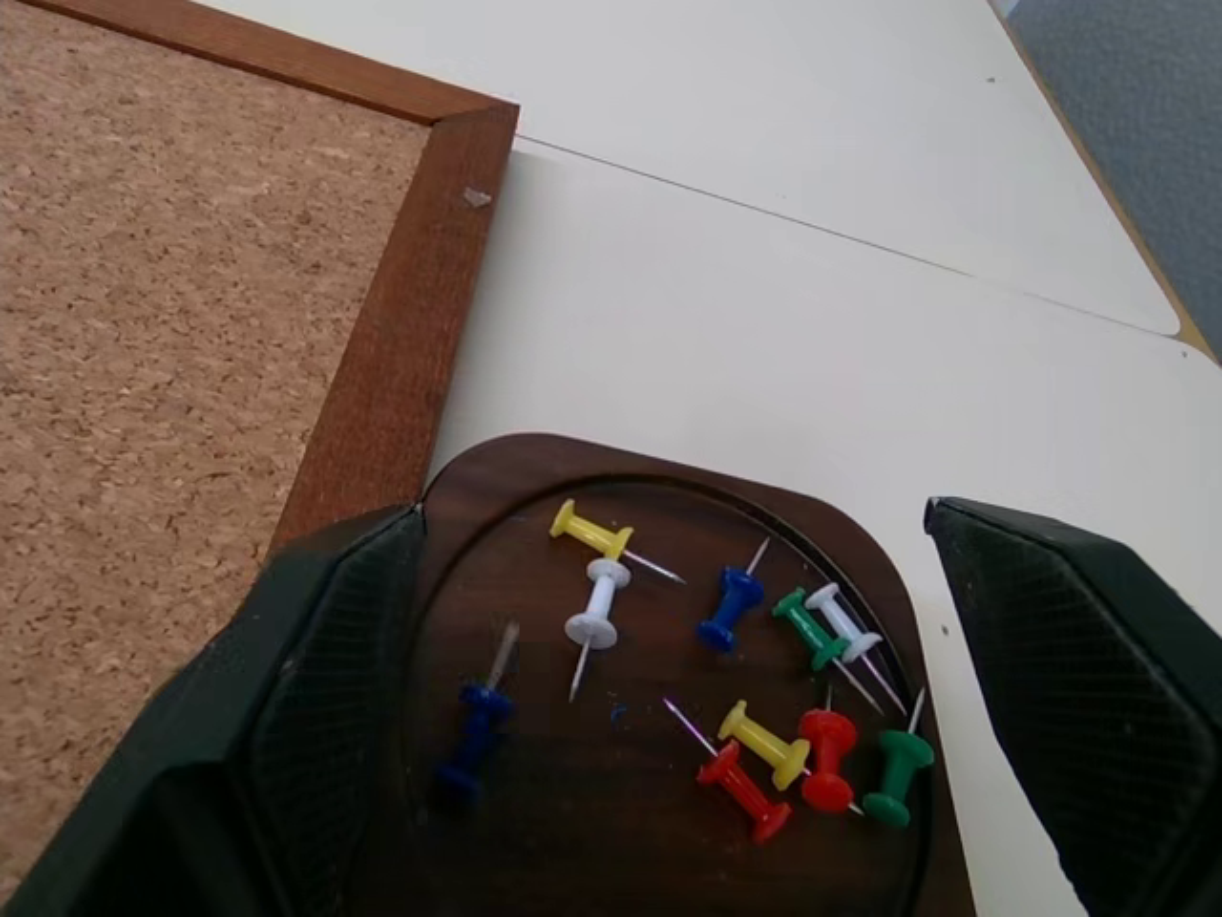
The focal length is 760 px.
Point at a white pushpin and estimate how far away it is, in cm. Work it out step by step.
Pixel: (587, 629)
Opposite edges: (578, 688), (608, 559)
Span in pixels = √((608 - 578)² + (688 - 559)²) = 132 px
Physical span ≈ 2.2 cm
Depth = focal length × physical span / span in pixels = 760 × 2.2 / 132 = 12.7 cm
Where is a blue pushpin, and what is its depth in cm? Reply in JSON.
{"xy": [739, 587], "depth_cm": 13.7}
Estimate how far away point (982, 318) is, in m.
0.24
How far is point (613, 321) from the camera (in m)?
0.18
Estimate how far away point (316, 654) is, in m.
0.07
